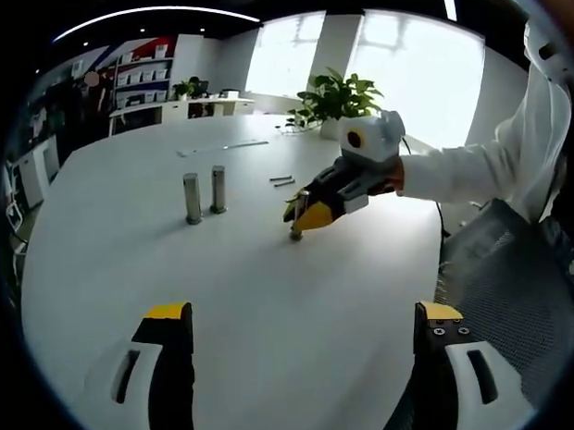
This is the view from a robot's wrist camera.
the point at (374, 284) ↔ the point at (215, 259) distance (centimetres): 19
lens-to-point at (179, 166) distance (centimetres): 38
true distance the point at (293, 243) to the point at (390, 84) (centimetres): 264
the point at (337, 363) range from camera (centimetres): 13
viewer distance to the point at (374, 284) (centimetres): 21
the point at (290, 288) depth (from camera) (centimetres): 19
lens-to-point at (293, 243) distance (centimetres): 25
